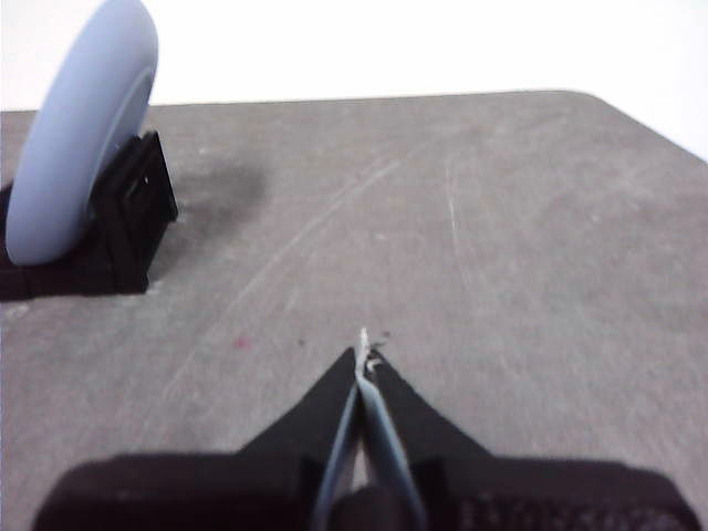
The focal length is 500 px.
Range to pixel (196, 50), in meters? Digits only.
0.677
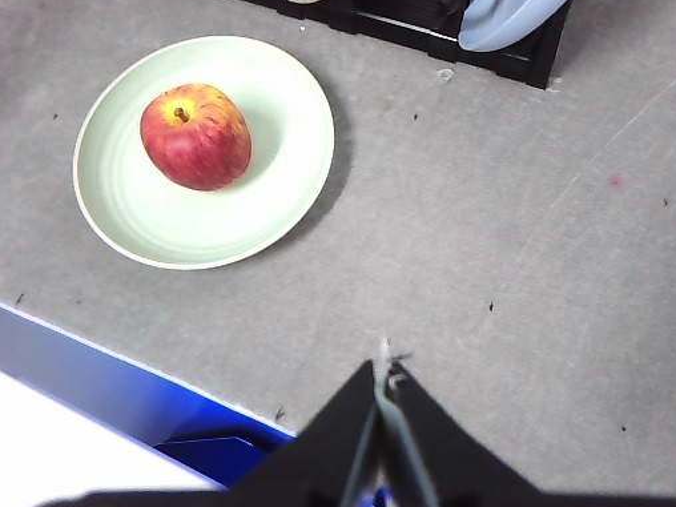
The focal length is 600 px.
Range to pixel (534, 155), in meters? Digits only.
0.446
